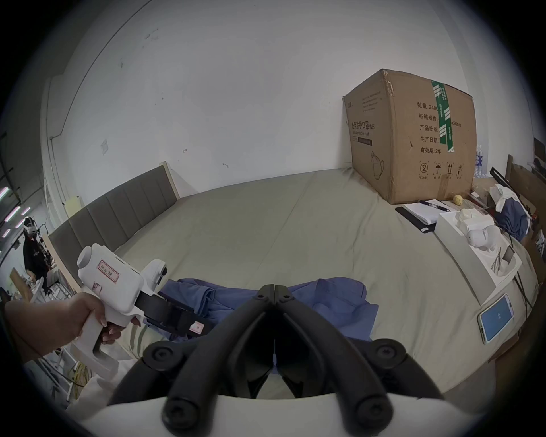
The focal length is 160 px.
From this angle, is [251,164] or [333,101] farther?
[251,164]

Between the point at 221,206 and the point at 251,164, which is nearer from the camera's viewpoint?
the point at 221,206

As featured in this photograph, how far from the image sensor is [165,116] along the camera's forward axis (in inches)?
39.52

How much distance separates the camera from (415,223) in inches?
14.81

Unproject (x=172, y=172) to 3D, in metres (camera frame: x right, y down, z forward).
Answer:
(-0.922, -0.429, 1.272)

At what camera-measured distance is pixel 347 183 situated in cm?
77.0

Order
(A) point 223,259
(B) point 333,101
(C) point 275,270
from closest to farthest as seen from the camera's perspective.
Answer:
(C) point 275,270 < (A) point 223,259 < (B) point 333,101

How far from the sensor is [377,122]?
0.474 metres

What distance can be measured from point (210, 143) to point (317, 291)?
1238 mm

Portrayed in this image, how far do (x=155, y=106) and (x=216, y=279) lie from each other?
1.576m

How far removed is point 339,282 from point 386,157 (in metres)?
0.526

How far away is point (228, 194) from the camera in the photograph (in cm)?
102.3

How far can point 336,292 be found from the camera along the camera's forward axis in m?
0.237

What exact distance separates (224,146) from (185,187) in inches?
21.94

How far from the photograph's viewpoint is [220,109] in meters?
0.958

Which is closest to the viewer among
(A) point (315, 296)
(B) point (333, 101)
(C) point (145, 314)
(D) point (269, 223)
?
(C) point (145, 314)

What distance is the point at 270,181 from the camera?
105.2cm

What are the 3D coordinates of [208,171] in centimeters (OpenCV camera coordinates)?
(-52.3, -39.0, 122.3)

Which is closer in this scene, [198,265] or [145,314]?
[145,314]

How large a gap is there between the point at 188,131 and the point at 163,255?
102.4cm

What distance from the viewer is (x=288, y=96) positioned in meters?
0.857

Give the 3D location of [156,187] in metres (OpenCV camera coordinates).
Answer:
(-0.963, -0.256, 1.104)

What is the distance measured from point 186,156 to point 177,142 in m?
0.150
